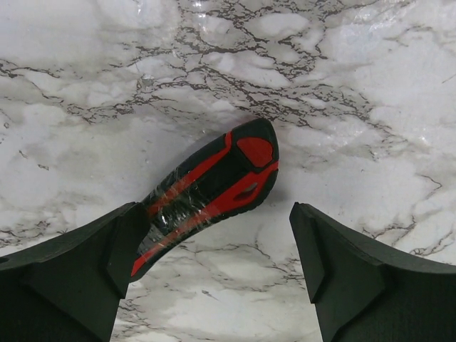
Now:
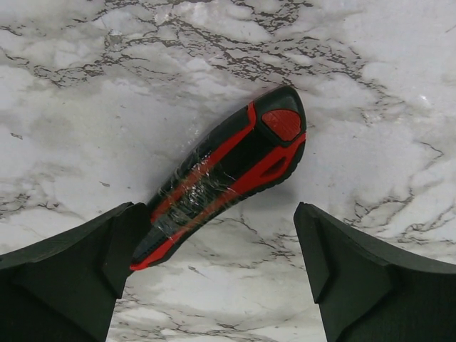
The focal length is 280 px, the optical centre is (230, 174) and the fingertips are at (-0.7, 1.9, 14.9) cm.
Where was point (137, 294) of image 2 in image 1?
[149, 318]
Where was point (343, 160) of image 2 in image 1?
[352, 191]
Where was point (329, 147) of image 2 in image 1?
[340, 180]
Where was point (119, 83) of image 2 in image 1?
[147, 121]
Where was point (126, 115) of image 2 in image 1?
[152, 149]
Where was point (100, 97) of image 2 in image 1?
[128, 133]
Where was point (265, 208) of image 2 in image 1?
[278, 234]
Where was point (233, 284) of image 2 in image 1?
[244, 307]
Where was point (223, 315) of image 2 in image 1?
[233, 338]
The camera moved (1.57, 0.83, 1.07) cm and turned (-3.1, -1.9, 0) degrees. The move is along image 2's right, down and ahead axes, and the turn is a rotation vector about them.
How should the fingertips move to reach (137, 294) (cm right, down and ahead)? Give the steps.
Same point in image 1: (149, 318)
Lens distortion: small
Without the rotation = (149, 318) rotated by (3.1, 1.9, 0) degrees = (161, 298)
Shift in x = 161 - 137 = 24 px
Pixels from centre = 161 - 230 = -69 px
Depth = (focal length * move right - pixels from centre * move ahead) / shift = (280 * 1.57 - (-69) * 1.07) / 24 = (439.6 - (-73.83)) / 24 = 513.43 / 24 = 21.4 cm
Right of the camera = (x - centre x) * depth / focal length = (137 - 230) * 21.4 / 280 = -7.1 cm
Down from the camera = (y - centre y) * depth / focal length = (294 - 174) * 21.4 / 280 = 9.2 cm
From the fingertips = (right, down, depth) - fingertips = (-7.1, 9.2, 21.4) - (-0.7, 1.9, 14.9) = (-6.4, 7.3, 6.5) cm
Between the fingers? no
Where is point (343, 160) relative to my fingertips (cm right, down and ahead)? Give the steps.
Same point in image 1: (352, 191)
Lens distortion: small
Without the rotation = (352, 191) rotated by (3.1, 1.9, 0) degrees = (363, 176)
Shift in x = 363 - 343 = 20 px
Pixels from centre = 363 - 230 = 133 px
Depth = (focal length * move right - pixels from centre * move ahead) / shift = (280 * 1.57 - 133 * 1.07) / 20 = (439.6 - 142.31) / 20 = 297.29 / 20 = 14.9 cm
Right of the camera = (x - centre x) * depth / focal length = (343 - 230) * 14.9 / 280 = 6.0 cm
Down from the camera = (y - centre y) * depth / focal length = (160 - 174) * 14.9 / 280 = -0.7 cm
From the fingertips = (right, down, depth) - fingertips = (6.0, -0.7, 14.9) - (-0.7, 1.9, 14.9) = (6.7, -2.6, 0.0) cm
Between the fingers? no
